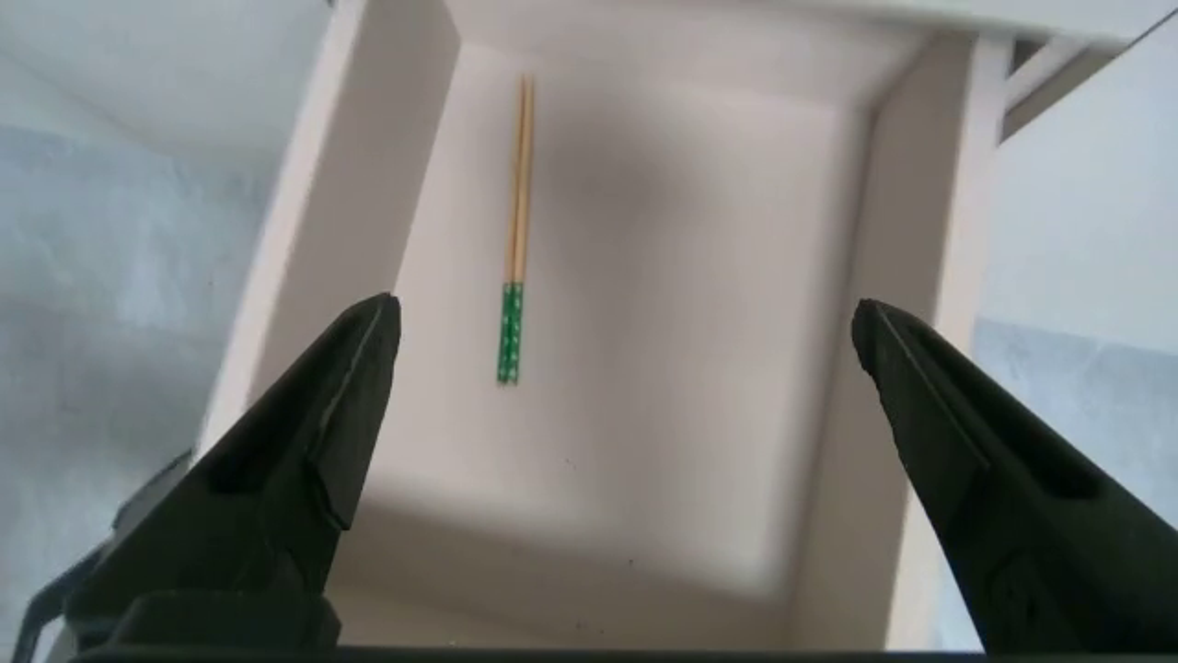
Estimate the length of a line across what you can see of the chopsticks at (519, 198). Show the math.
Real size ≈ 22.3 cm
Edge pixels: (507, 384), (528, 75)
Size in the image = √((528 − 507)² + (384 − 75)²) = 310 px
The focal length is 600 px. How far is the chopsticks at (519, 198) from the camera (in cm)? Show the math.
Distance = focal length × real size / size in the image = 600 × 22.3 / 310 = 43.2 cm
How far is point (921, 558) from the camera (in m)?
0.260
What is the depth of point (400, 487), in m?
0.424
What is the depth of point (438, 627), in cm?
39.5
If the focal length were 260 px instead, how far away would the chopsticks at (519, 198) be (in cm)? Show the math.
Distance = focal length × real size / size in the image = 260 × 22.3 / 310 = 18.7 cm
